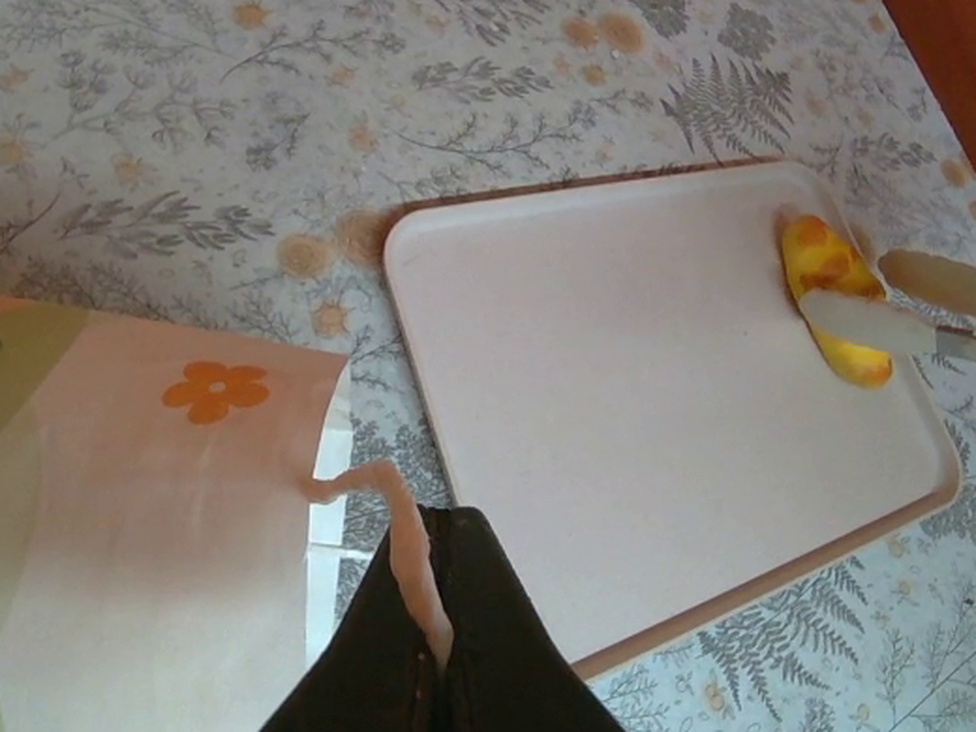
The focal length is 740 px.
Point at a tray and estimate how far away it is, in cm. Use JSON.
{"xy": [644, 421], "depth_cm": 44.6}
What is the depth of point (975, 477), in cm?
53.0
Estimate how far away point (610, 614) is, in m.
0.395
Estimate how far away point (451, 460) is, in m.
0.394
